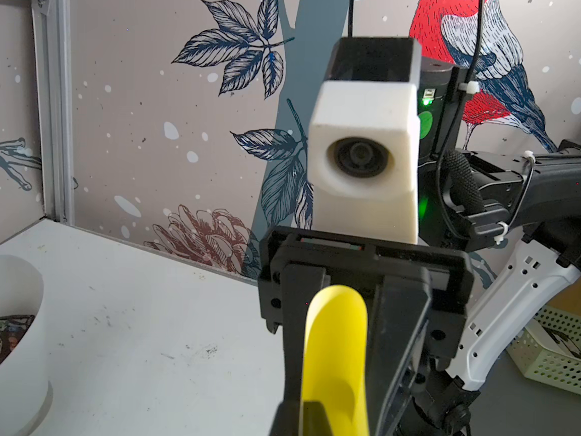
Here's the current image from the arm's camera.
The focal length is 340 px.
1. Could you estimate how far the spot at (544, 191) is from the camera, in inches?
11.0 in
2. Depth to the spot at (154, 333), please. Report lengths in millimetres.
566 mm
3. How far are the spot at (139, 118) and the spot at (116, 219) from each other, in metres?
0.240 m
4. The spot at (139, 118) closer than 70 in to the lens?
yes
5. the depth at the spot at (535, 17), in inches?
21.8 in
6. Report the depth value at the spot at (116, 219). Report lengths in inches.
31.8 in
